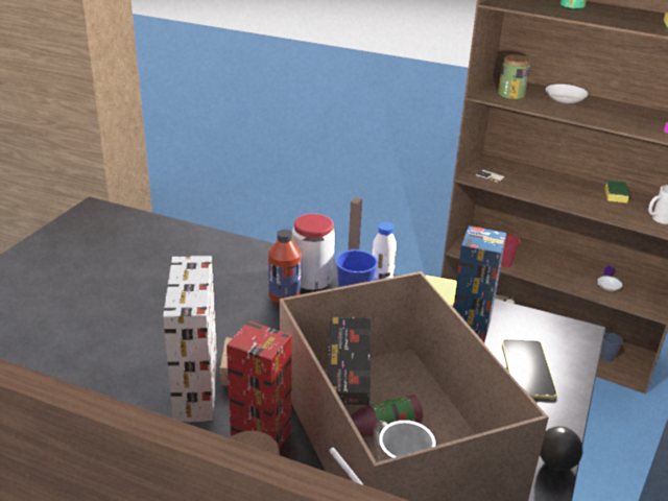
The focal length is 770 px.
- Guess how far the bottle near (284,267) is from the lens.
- Approximately 150 centimetres
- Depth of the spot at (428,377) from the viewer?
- Approximately 136 centimetres
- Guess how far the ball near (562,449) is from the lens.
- Approximately 116 centimetres
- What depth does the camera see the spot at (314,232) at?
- Approximately 151 centimetres
